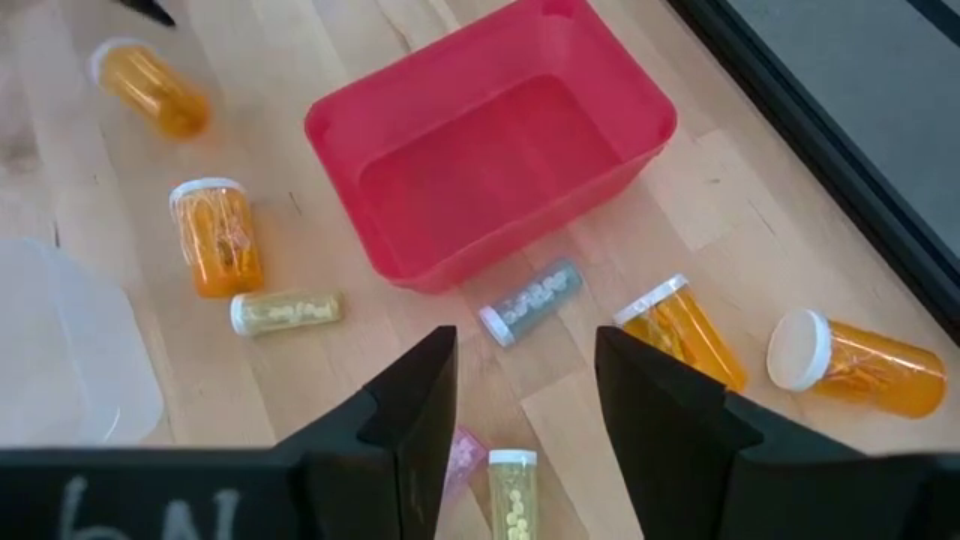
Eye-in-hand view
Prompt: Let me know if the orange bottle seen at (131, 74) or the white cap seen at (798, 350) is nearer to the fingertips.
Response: It's the white cap.

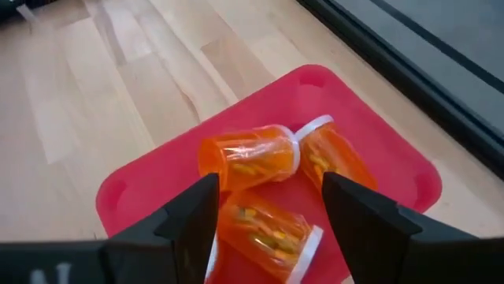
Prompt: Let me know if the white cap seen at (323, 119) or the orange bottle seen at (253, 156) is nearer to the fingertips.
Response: It's the orange bottle.

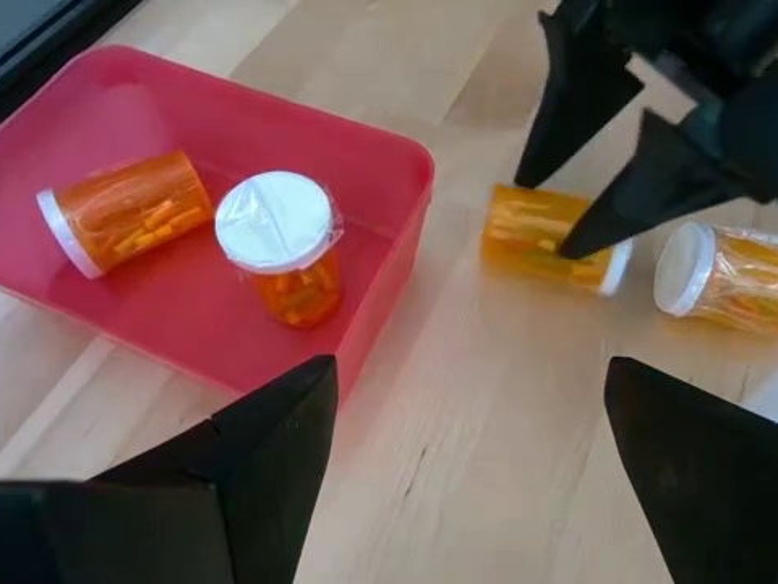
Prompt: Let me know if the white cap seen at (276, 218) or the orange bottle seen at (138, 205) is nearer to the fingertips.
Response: It's the white cap.

